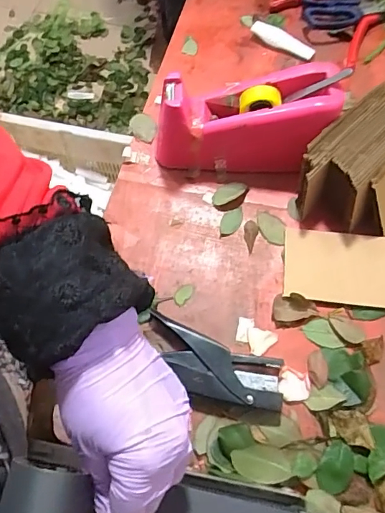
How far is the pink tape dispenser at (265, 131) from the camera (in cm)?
51.5
